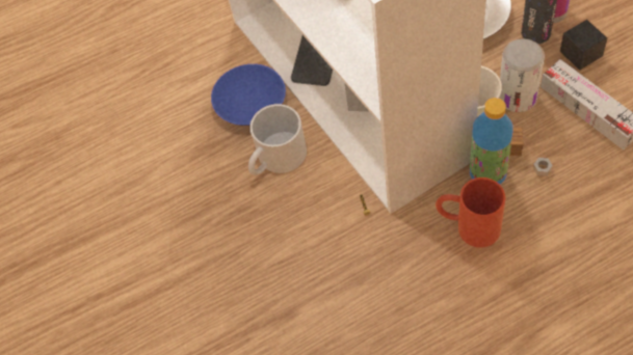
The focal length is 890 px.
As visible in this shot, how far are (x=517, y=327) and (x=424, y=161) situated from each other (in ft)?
0.924

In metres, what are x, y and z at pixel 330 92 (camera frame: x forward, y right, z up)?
(1.557, 0.024, 0.148)

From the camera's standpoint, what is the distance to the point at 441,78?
120.8 centimetres

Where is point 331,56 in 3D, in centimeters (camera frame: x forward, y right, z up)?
(128.4, 2.1, 17.5)

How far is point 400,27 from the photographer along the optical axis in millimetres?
1066

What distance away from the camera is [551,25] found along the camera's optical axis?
60.57 inches

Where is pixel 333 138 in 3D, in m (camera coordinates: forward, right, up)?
(1.507, 0.028, 0.066)

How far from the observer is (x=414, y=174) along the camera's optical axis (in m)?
1.376

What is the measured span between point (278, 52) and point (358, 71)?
38.1 centimetres

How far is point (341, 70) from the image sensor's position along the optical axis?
1.269m

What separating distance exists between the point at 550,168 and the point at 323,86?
41.6cm

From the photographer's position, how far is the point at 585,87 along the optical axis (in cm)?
146.9

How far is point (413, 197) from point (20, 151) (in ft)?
2.274

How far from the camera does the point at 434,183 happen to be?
144.1 cm

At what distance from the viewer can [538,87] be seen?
4.823 feet

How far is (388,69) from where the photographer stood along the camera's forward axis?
1117 millimetres
